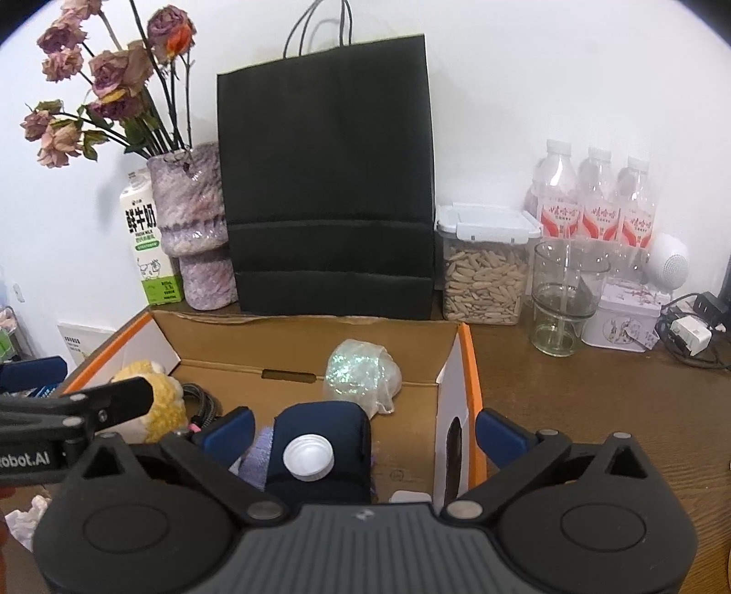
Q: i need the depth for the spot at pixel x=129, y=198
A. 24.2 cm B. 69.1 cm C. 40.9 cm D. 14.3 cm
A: C
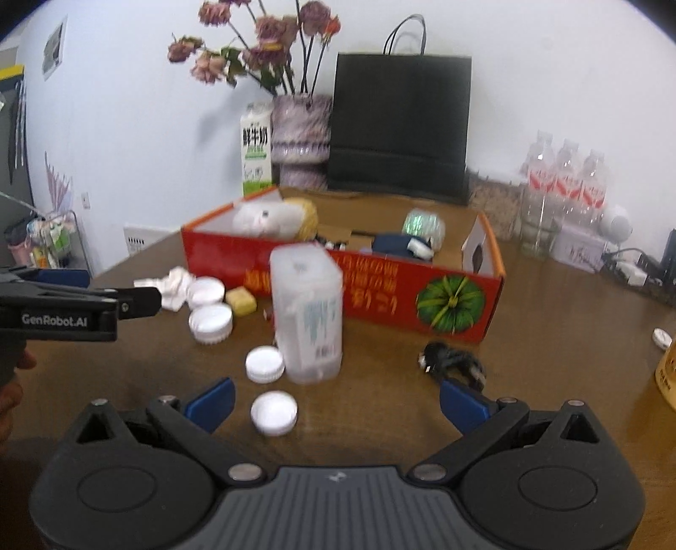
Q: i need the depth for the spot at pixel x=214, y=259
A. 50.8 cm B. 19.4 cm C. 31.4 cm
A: C
